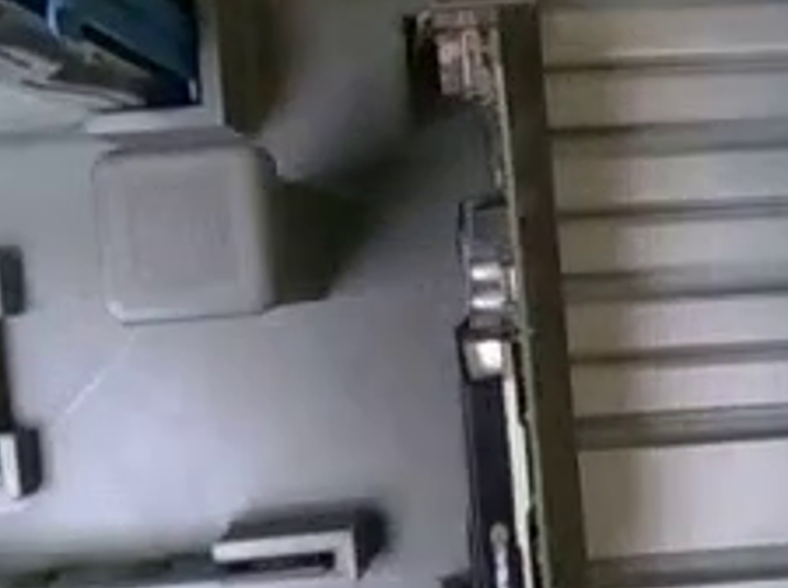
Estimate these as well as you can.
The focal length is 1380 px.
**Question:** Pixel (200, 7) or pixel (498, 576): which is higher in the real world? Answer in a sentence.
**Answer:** Pixel (498, 576) is higher.

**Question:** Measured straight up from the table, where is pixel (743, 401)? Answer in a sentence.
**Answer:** It's 0 millimeters up.

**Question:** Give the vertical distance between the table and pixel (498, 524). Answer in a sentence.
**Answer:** Its height is 79 millimeters.

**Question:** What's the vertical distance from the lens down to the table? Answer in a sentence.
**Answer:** It's 374 millimeters up.

